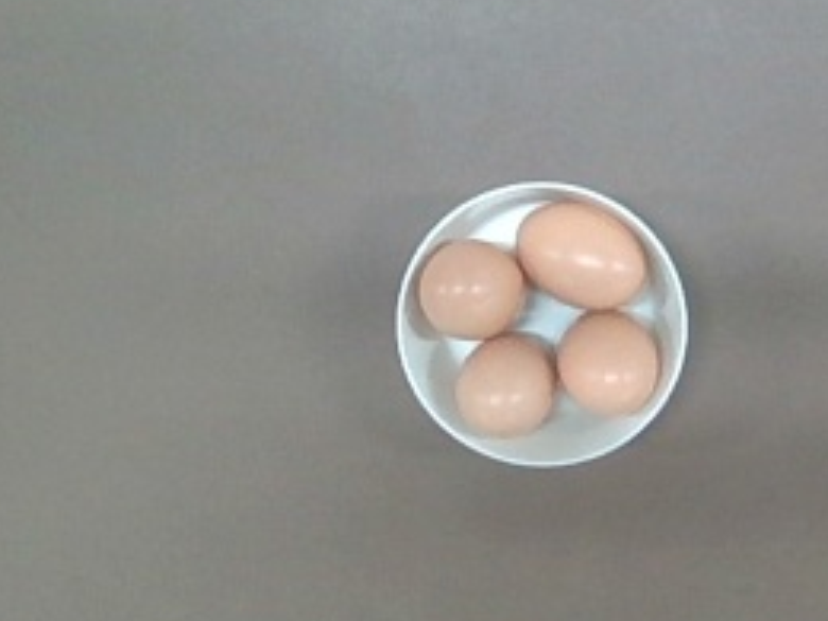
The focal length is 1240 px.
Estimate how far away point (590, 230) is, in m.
0.504
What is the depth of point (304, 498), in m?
0.568
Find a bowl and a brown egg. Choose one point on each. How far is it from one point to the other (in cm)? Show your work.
Bowl: at (574, 437), depth ~ 51.8 cm
Brown egg: at (609, 364), depth ~ 50.5 cm
Gap in the image plane ~ 3.5 cm
Depth gap = 51.8 - 50.5 = 1.3 cm
Distance = sqrt(gap in the image plane**2 + depth gap**2) = sqrt(3.5**2 + 1.3**2) = 3.7 cm
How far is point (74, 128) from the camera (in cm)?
54.3
